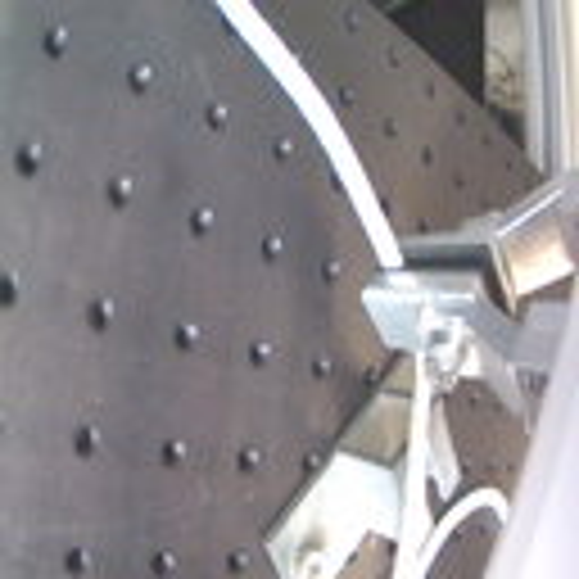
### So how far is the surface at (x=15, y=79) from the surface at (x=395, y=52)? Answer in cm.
14.5 cm

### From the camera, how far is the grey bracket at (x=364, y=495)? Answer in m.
0.156 m

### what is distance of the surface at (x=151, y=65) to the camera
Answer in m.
0.123 m

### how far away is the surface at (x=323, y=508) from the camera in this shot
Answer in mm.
152 mm

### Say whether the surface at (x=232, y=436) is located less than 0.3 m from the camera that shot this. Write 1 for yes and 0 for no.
1

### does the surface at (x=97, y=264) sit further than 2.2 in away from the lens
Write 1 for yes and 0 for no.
1

